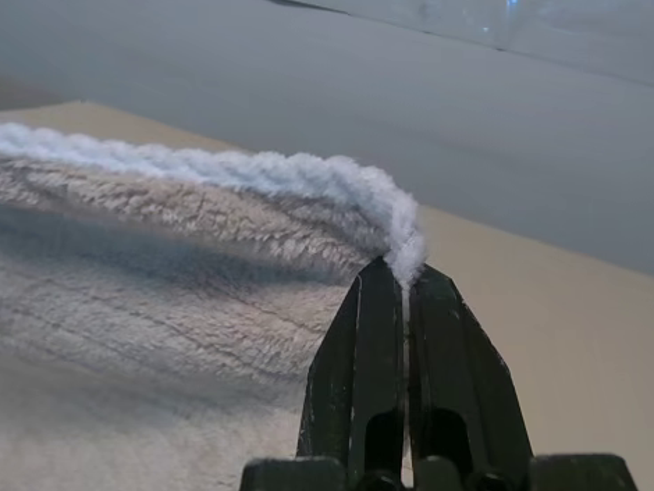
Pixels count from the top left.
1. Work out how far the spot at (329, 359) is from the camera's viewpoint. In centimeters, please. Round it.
about 9 centimeters
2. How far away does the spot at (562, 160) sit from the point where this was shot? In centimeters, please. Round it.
about 116 centimeters
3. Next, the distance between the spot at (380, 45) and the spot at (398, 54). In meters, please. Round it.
about 0.05 meters
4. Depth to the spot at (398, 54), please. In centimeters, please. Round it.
about 121 centimeters
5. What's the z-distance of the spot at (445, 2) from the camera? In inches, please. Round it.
about 45 inches
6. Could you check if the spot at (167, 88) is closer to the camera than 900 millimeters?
no
